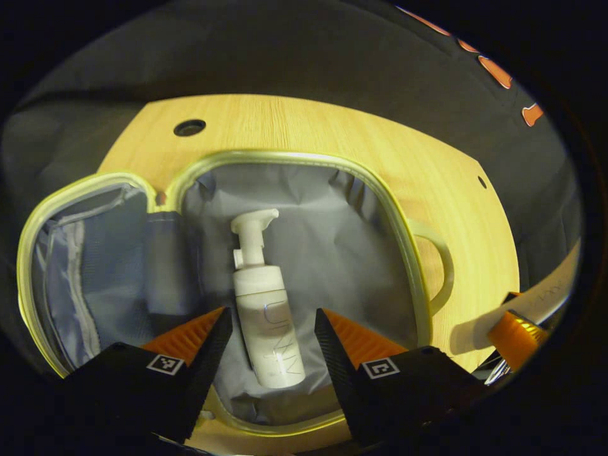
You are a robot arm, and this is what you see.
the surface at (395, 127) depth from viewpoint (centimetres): 44.2
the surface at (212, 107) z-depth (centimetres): 30.5
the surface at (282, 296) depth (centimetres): 16.0
